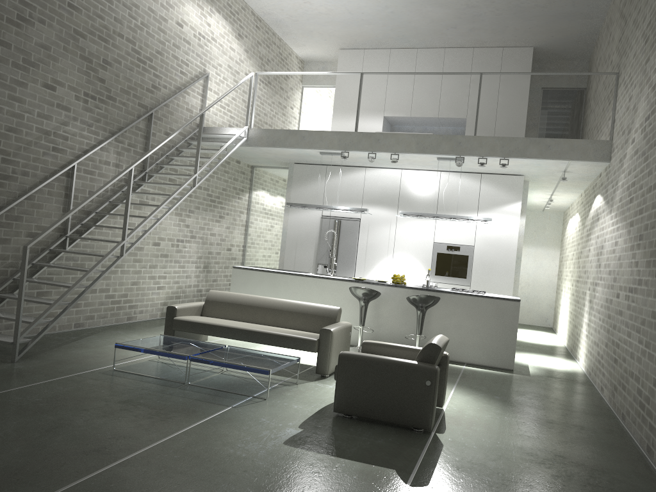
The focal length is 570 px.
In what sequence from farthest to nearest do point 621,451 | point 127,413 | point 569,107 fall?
1. point 569,107
2. point 621,451
3. point 127,413

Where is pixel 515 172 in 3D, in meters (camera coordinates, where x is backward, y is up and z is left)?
(-9.44, 1.23, -3.11)

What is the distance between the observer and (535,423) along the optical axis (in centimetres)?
517

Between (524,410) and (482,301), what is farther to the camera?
(482,301)

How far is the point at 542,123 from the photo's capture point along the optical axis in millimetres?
12398

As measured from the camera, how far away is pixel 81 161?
7.27 metres

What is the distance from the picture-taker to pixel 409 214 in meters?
8.93

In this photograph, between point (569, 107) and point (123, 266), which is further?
point (569, 107)

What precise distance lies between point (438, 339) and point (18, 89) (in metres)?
5.24

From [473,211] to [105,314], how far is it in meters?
6.15

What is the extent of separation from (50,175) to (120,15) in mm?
2505

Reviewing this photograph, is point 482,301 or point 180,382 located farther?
point 482,301

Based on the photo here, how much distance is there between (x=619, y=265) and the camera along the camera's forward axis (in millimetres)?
6498

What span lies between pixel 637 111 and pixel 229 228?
290 inches

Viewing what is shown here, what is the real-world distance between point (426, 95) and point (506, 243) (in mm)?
4279

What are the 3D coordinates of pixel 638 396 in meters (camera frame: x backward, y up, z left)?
(-5.01, -1.32, -2.74)

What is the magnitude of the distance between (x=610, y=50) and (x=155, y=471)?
8.99m

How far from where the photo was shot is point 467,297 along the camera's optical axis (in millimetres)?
7982

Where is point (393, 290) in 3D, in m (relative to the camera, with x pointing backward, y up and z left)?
(-8.31, -0.65, -0.96)

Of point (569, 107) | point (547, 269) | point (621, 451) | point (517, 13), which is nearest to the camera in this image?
point (621, 451)

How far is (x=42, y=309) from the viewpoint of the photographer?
271 inches

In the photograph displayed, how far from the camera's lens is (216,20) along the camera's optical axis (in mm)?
10023

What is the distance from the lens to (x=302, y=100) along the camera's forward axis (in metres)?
14.1
